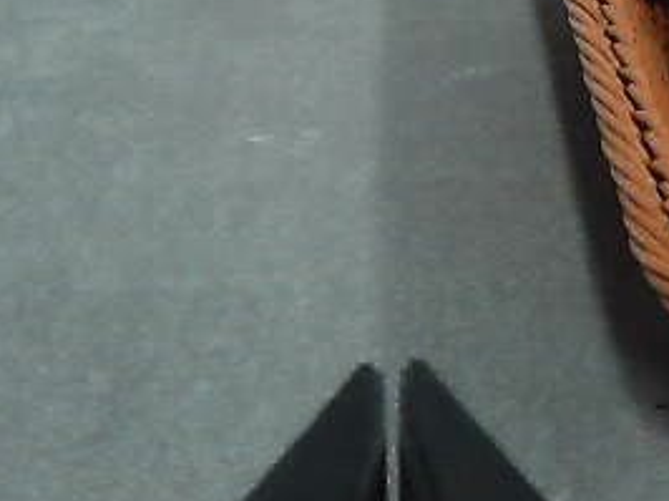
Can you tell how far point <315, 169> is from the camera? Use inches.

14 inches or so.

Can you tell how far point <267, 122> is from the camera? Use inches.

15 inches or so.

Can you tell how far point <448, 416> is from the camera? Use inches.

4 inches or so.

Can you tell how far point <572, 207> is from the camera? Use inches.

13 inches or so.

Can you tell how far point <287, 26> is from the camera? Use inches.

17 inches or so.

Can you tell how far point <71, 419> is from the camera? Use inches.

11 inches or so.

